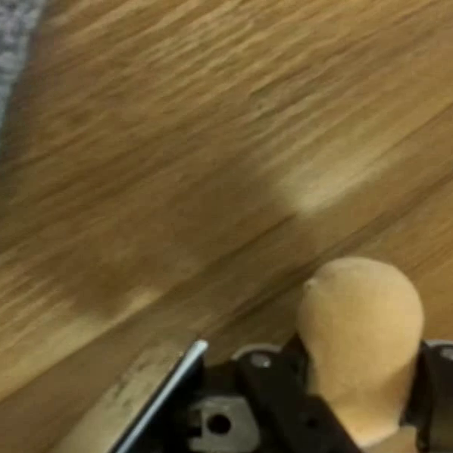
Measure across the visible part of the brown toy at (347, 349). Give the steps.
Physical span ≈ 2.8 cm
Edge pixels: (300, 339), (416, 364)
Span in pixels = √((416 - 300)² + (364 - 339)²) = 119 px
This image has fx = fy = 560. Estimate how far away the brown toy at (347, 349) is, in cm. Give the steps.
Distance from the camera = focal length × physical span / span in pixels = 560 × 2.8 / 119 = 13.2 cm
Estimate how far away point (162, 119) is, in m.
0.13
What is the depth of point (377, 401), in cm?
10.2
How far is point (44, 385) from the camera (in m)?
0.15
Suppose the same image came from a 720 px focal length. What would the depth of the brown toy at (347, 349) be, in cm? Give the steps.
Distance from the camera = focal length × physical span / span in pixels = 720 × 2.8 / 119 = 16.9 cm
